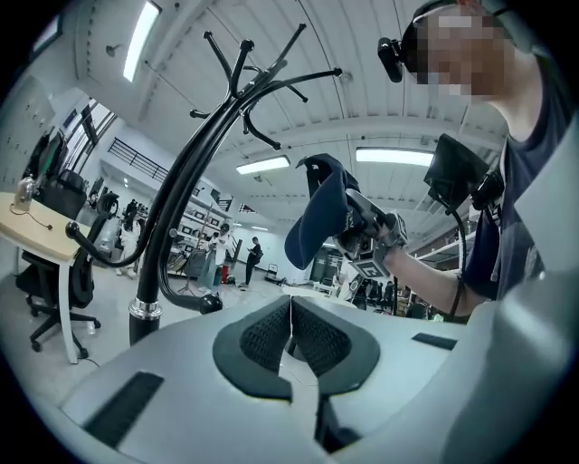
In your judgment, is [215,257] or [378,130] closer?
[378,130]

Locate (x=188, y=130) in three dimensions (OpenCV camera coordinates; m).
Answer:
(-1.860, -1.850, 1.829)

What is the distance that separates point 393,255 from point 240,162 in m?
3.13

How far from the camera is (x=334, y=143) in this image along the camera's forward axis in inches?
69.14

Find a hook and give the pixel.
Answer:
[336, 71]

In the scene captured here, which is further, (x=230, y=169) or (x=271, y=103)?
(x=230, y=169)

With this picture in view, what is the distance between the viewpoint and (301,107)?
1.33 metres

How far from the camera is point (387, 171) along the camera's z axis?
1.89 m

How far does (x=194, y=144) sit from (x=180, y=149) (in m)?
3.61

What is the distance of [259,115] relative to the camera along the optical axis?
155.2 centimetres

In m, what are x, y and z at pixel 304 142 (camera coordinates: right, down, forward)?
(0.229, -1.350, 1.885)

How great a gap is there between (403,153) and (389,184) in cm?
117.7

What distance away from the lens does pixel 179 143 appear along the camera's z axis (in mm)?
2178

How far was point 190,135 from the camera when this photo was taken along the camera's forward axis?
1.96 meters

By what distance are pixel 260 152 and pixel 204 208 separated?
1.85 metres

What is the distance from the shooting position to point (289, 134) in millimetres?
1686

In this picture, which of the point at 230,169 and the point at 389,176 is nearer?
the point at 389,176

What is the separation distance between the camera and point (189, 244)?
264.4 cm
